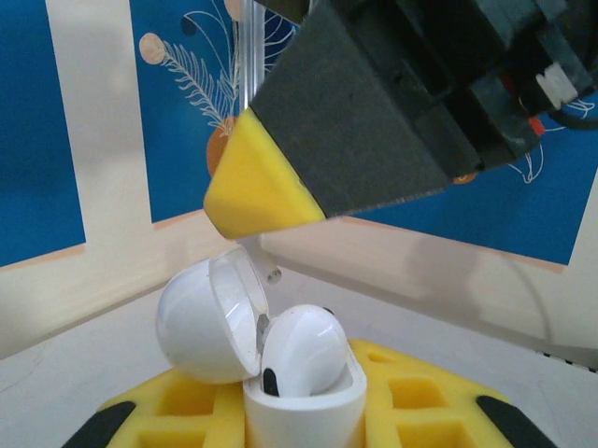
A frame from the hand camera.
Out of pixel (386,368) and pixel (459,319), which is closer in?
pixel (386,368)
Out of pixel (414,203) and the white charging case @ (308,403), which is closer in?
white charging case @ (308,403)
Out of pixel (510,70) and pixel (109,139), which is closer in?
pixel (510,70)
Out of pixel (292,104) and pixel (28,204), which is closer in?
pixel (292,104)
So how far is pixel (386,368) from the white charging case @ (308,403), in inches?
0.9
